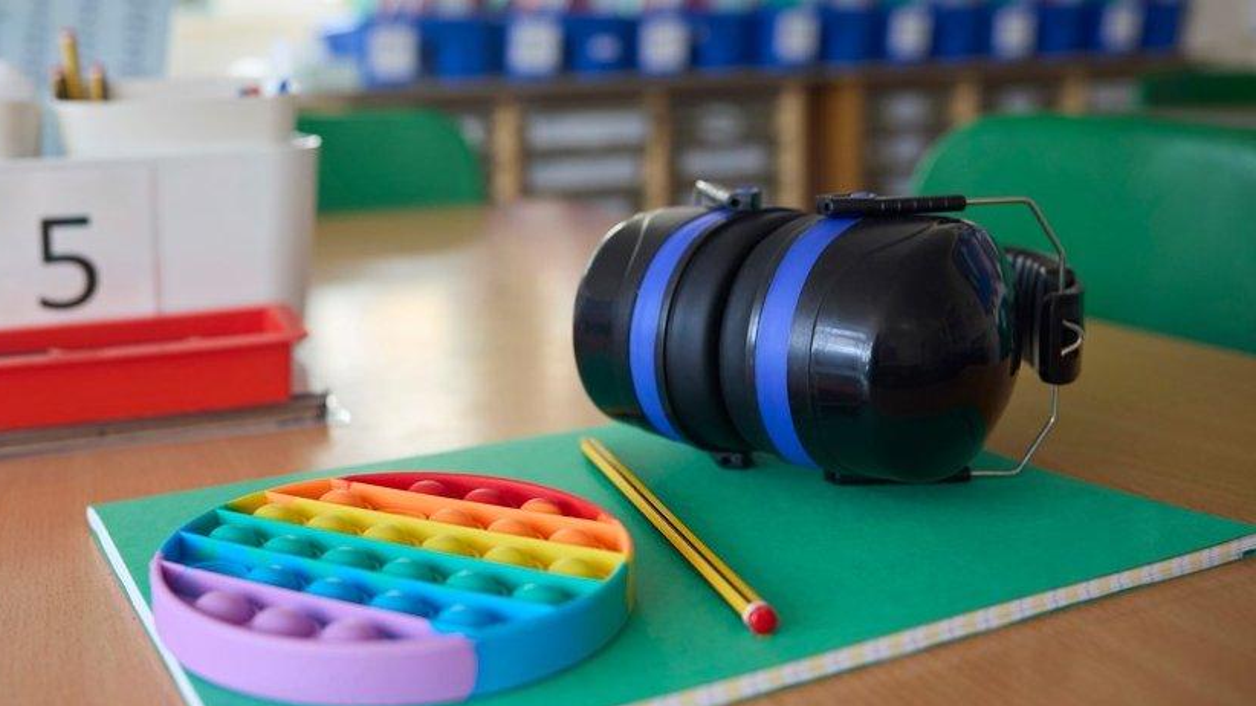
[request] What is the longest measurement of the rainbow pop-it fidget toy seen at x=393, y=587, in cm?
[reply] 12.6 centimetres or so.
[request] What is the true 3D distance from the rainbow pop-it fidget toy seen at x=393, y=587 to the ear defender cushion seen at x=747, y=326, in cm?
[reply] Roughly 15.0 centimetres.
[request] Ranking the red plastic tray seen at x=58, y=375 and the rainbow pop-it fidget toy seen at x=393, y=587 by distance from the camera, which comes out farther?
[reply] Looks like the red plastic tray.
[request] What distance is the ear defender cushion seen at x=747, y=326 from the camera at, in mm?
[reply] 617 millimetres.
